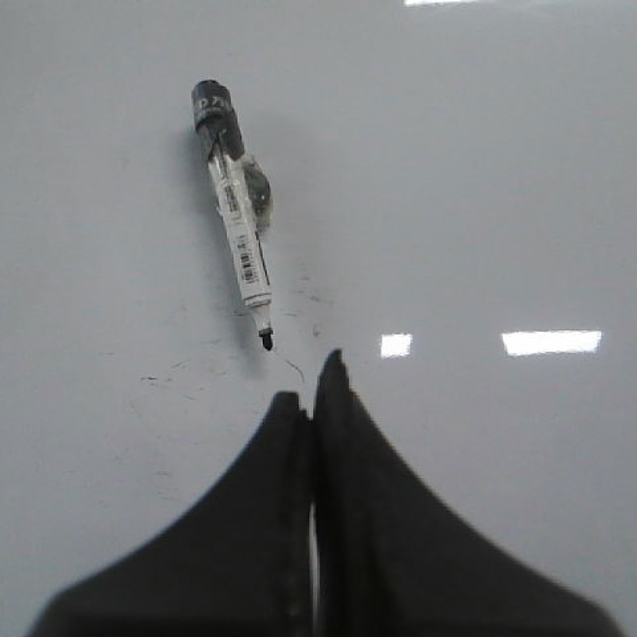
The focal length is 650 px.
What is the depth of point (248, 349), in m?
0.331
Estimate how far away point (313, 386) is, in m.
0.323
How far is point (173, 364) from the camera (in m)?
0.331
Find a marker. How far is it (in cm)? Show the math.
Pixel: (242, 186)
Opposite edges: (211, 80), (270, 296)
Size in pixels = sqrt((270 - 211)^2 + (296 - 80)^2) = 224 px
Actual size ≈ 11.4 cm
Distance = focal length * actual size / size in pixels = 650 * 11.4 / 224 = 33.1 cm
